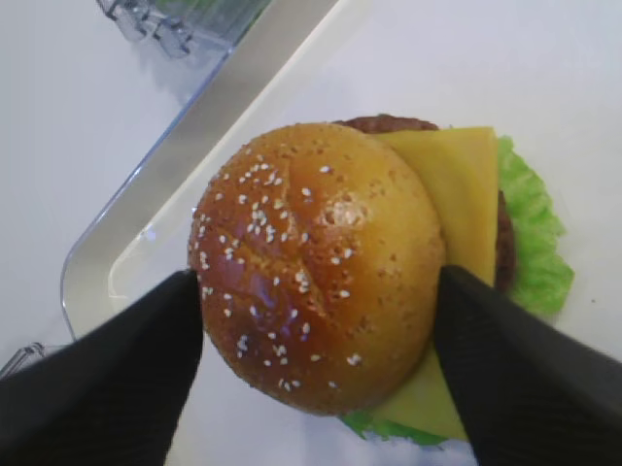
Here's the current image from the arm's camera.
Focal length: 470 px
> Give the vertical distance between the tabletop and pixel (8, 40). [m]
0.000
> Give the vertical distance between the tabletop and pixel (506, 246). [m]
0.045
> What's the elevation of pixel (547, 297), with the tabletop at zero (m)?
0.019
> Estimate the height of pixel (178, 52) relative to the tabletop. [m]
0.044
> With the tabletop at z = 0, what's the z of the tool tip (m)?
0.086
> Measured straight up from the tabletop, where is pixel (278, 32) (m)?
0.015
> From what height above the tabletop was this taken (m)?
0.191
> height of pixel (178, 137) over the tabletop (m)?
0.023
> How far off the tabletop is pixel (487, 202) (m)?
0.056
